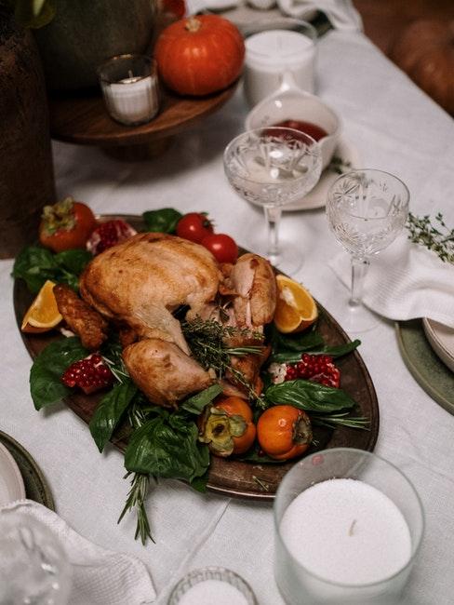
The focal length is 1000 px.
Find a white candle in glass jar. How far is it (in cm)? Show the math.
Location: (346, 532)
Opposite edges: (284, 514), (410, 551)
Span in the image = sqrt((410 - 284)^2 + (551 - 514)^2) = 131 px
Actual span: about 10.1 cm
Distance from the camera = focal length * actual span / span in the image = 1000 * 10.1 / 131 = 77.1 cm
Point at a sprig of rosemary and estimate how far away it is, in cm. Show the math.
Location: (138, 486)
Opposite edges: (134, 402), (143, 544)
Span in the image = sqrt((143 - 134)^2 + (544 - 402)^2) = 142 px
Actual span: about 12.2 cm
Distance from the camera = focal length * actual span / span in the image = 1000 * 12.2 / 142 = 85.9 cm
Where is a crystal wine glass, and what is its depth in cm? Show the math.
Location: (366, 228)
Opposite edges: (354, 330), (371, 170)
Span in the image = sqrt((371 - 354)^2 + (330 - 170)^2) = 161 px
Actual span: about 16.1 cm
Distance from the camera = focal length * actual span / span in the image = 1000 * 16.1 / 161 = 100.0 cm
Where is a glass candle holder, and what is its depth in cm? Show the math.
Location: (345, 530)
Opposite edges: (330, 602), (362, 451)
Span in the image = sqrt((362 - 330)^2 + (602 - 451)^2) = 154 px
Actual span: about 11.8 cm
Distance from the camera = focal length * actual span / span in the image = 1000 * 11.8 / 154 = 76.6 cm
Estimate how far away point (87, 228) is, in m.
1.091
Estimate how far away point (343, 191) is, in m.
1.014
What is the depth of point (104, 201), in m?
1.230
